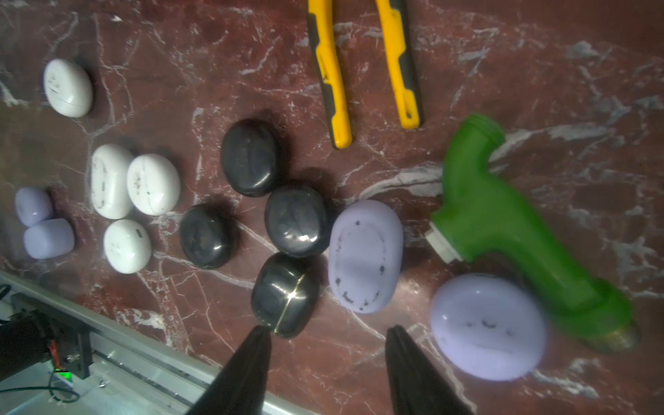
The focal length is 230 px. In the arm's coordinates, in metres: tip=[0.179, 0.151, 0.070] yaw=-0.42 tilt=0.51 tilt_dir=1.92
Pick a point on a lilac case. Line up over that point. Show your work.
Lilac case: pixel (364, 255)
Where the gripper would land: (352, 294)
Error right in the image ≈ 0.007 m
Error up in the image ≈ 0.022 m
Image right, in the arm's axes = (cos(yaw), sin(yaw)) = (cos(-0.42), sin(-0.42)) = (0.913, -0.408)
Image up, in the arm's axes = (-sin(yaw), cos(yaw)) = (0.408, 0.913)
Move = error right × image right + error up × image up = 0.007 × (0.913, -0.408) + 0.022 × (0.408, 0.913) = (0.015, 0.017) m
Goal = tip + move = (0.179, 0.151) + (0.015, 0.017) = (0.194, 0.168) m
Length of the move = √(0.015² + 0.017²) = 0.023 m
Lined up already (within 0.02 m)? 0.023 ≥ 0.02, so no
